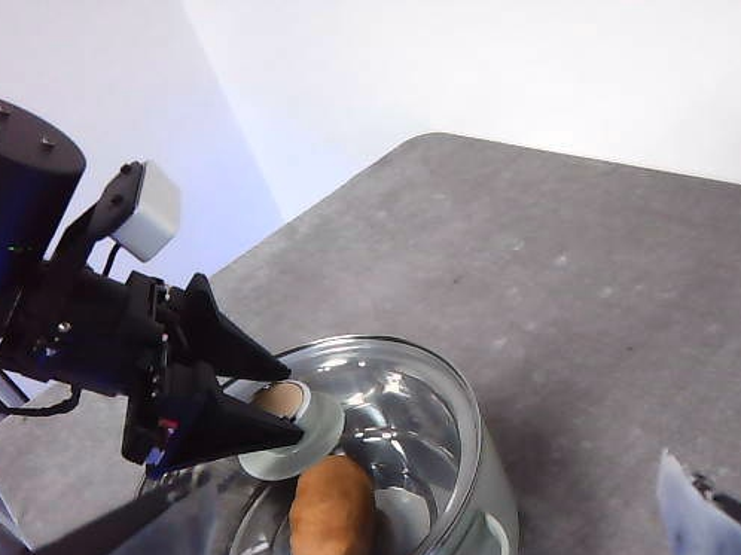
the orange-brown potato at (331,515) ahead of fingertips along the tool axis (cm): 26.5
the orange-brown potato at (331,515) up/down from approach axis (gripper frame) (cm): down 19.1
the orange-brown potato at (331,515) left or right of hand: left
